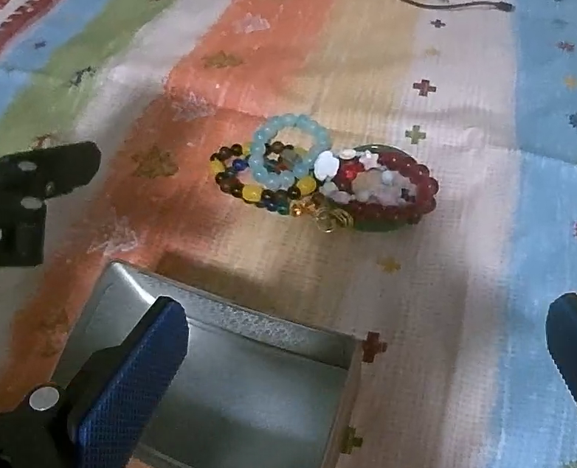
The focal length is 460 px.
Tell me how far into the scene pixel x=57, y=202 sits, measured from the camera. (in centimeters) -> About 33.3 centimetres.
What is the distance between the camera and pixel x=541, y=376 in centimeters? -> About 23.4 centimetres.
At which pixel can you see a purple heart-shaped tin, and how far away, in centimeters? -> There isn't a purple heart-shaped tin in this view.
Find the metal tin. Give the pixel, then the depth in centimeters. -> x=258, y=406, 24.9 centimetres
